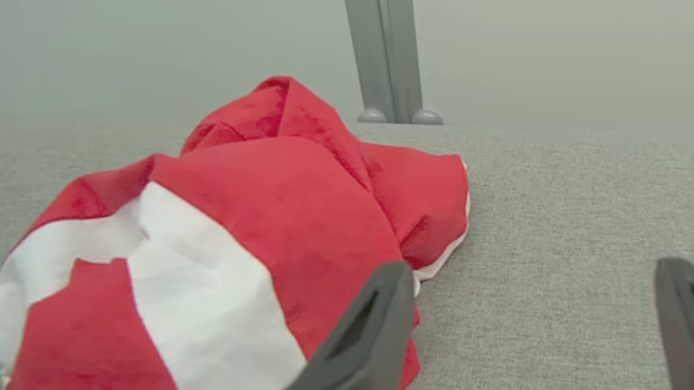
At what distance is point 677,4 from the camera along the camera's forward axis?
2.001ft

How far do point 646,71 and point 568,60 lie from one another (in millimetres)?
94

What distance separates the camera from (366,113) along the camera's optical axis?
0.805 meters

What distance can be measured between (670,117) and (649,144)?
1.069ft

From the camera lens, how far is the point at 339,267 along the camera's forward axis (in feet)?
0.733

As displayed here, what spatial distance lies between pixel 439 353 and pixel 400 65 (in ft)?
1.823

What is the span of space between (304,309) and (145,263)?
4.9 centimetres

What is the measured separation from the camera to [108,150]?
0.477m

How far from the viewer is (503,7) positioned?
678mm

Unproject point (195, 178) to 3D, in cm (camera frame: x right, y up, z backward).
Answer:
(-5.0, 0.5, -22.8)

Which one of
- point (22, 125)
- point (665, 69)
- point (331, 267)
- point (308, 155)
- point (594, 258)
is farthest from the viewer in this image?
point (665, 69)

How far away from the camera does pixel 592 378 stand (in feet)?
0.750

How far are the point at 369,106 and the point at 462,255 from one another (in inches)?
20.33

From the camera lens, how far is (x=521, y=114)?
737 millimetres

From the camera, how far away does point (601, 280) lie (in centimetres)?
27.5

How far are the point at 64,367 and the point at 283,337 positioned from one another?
0.058 m

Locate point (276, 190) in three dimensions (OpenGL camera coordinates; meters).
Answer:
(-0.024, 0.001, -0.231)

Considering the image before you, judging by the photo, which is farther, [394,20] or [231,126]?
[394,20]

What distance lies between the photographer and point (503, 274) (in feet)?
0.950

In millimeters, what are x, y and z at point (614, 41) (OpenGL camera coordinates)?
(300, 179, -653)

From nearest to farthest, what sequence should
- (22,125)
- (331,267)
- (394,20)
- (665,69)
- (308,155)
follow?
(331,267) < (308,155) < (22,125) < (665,69) < (394,20)

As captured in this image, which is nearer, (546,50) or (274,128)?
(274,128)

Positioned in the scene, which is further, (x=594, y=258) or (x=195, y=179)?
(x=594, y=258)
